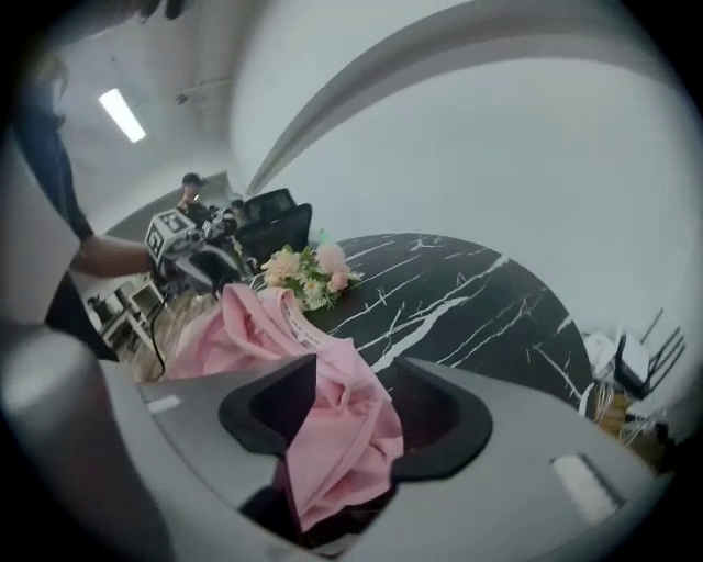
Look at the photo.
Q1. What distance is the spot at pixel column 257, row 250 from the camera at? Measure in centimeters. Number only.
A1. 99.0

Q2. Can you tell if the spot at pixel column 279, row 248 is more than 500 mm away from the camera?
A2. Yes.

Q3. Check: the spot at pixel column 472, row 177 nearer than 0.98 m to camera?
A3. Yes.

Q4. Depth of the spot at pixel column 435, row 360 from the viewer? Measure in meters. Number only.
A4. 0.172

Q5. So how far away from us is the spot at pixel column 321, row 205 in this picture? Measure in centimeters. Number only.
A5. 131.4

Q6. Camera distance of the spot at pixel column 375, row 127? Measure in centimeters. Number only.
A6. 65.6

